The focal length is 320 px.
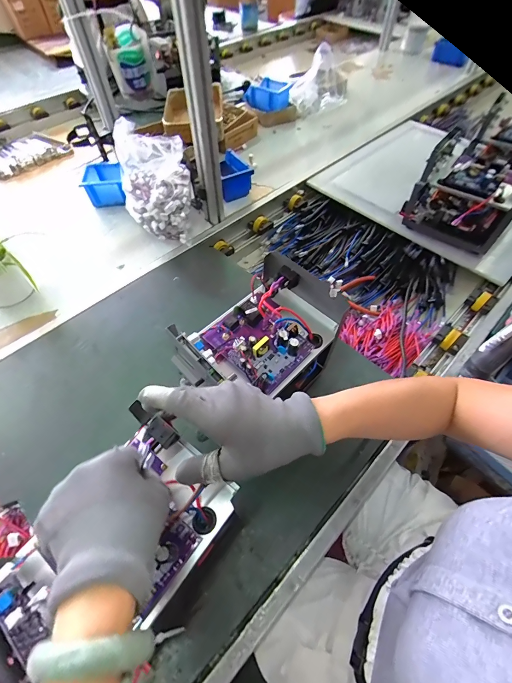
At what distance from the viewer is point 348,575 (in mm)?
515

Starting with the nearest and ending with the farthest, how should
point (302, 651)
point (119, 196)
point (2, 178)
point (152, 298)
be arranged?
point (302, 651), point (152, 298), point (119, 196), point (2, 178)

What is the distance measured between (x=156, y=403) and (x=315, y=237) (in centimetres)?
73.2

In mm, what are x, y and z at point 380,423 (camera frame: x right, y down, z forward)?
(136, 89, 347)

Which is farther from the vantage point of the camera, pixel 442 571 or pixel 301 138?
pixel 301 138

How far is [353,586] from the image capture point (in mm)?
484

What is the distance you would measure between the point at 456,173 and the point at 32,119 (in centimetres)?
155.2

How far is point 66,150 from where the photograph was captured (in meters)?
1.175

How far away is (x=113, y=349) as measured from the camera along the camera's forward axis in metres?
0.608

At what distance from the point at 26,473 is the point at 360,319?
702 millimetres

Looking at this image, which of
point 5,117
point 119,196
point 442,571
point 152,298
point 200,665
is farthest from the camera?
point 5,117

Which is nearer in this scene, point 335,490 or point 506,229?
point 335,490

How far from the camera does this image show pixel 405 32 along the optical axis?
1467mm

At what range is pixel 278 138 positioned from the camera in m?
1.152

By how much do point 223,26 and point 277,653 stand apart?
2573 mm

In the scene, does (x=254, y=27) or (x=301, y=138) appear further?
(x=254, y=27)

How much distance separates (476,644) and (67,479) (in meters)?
0.305

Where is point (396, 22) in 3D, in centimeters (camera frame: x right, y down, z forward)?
(65.2, -147.5, 147.8)

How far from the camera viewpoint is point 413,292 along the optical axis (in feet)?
2.621

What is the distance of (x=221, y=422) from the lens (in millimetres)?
282

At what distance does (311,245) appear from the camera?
2.801 feet

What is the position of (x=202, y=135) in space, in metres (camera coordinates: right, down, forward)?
(-0.111, -0.425, 0.658)

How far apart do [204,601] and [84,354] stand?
0.447 metres
